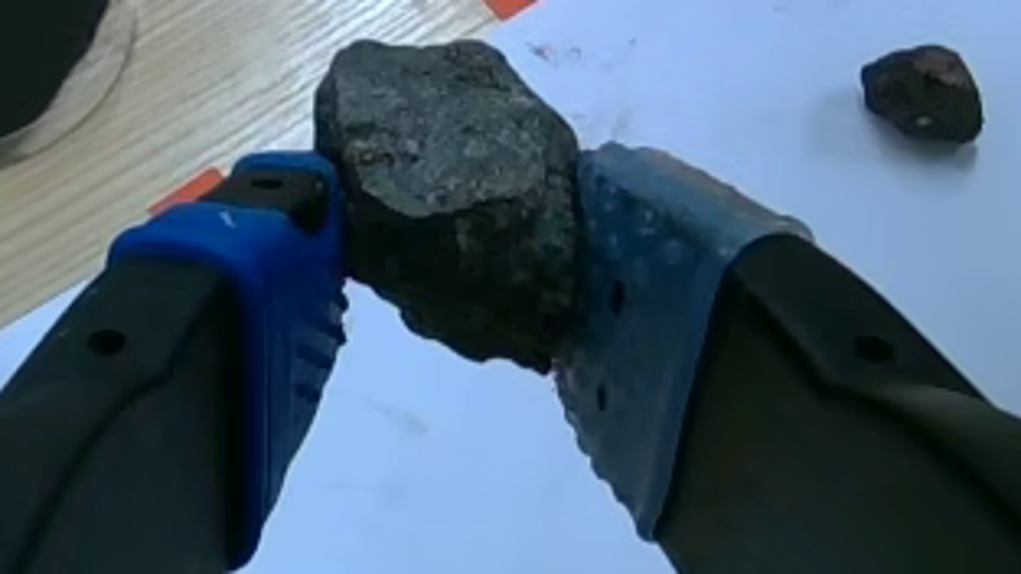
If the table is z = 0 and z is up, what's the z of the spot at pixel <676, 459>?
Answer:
Approximately 15.7 cm
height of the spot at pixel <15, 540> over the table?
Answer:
Approximately 19.6 cm
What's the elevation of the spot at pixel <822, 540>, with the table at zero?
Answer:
Approximately 17.6 cm
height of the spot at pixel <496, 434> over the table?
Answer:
Approximately 0.0 cm
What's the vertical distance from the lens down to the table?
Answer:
Approximately 27.6 cm
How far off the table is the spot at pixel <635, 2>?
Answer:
Approximately 0.0 cm
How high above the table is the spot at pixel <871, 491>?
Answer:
Approximately 18.3 cm
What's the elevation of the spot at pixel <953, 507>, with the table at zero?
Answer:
Approximately 19.1 cm
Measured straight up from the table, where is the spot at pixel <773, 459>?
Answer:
Approximately 17.2 cm
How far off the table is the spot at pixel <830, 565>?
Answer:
Approximately 17.6 cm
